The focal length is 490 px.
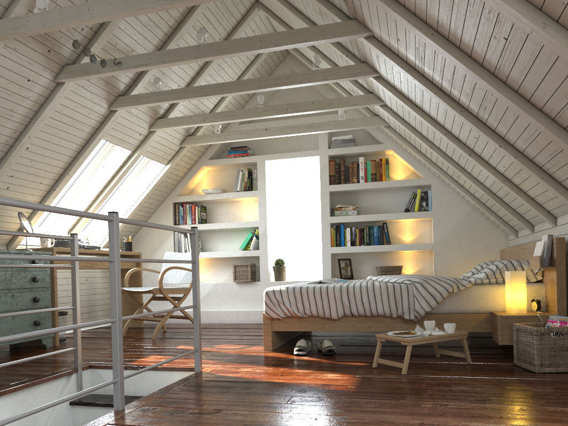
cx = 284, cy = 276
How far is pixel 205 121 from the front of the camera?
168 inches

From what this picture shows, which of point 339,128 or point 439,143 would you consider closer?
point 439,143

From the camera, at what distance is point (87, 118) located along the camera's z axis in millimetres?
3762

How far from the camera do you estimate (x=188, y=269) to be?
4361mm

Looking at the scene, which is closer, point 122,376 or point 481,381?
point 122,376

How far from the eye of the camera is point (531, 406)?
6.28 feet

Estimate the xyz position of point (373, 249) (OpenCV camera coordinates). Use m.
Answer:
(0.93, -0.27, 5.04)

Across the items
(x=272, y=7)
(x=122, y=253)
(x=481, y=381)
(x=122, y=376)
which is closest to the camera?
(x=122, y=376)

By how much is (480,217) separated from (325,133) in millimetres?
1789

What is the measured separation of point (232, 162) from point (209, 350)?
8.56 ft

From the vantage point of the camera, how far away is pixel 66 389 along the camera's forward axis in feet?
9.49

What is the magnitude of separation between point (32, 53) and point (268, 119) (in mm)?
2894

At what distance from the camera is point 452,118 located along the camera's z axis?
9.71ft

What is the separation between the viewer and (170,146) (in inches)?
192

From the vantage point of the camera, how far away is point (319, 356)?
314cm

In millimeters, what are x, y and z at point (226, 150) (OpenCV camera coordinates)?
(-671, -1464, 5650)

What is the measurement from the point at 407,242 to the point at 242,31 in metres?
2.59

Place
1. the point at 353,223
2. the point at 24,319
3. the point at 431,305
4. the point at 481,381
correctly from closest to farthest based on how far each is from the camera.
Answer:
1. the point at 481,381
2. the point at 431,305
3. the point at 24,319
4. the point at 353,223

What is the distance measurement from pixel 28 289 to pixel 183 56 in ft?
6.76

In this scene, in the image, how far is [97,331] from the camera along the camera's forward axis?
4901mm

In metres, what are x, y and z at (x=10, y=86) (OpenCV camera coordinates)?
(-1.72, -1.19, 3.06)

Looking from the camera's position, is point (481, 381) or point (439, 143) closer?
point (481, 381)

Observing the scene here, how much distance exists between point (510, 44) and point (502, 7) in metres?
0.27
